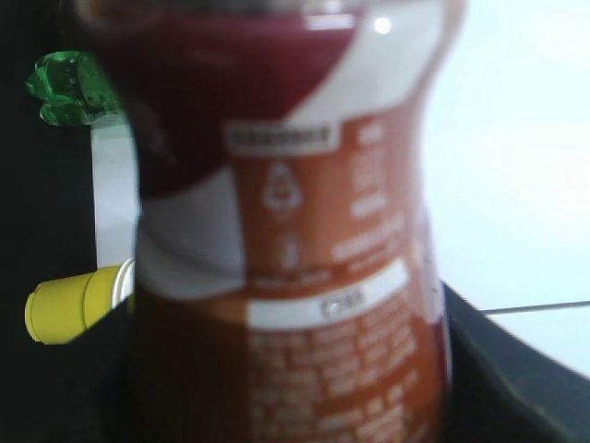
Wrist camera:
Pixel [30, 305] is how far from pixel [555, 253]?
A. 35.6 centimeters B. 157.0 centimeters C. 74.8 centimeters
A

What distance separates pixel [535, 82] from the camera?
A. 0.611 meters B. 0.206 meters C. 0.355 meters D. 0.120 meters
C

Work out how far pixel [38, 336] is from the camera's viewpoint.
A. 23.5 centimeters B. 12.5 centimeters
A

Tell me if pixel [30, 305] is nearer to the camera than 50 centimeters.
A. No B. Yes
B

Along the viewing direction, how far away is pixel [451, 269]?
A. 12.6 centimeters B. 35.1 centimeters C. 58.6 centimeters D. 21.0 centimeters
B

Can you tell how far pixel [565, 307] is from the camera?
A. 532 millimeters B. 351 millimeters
B

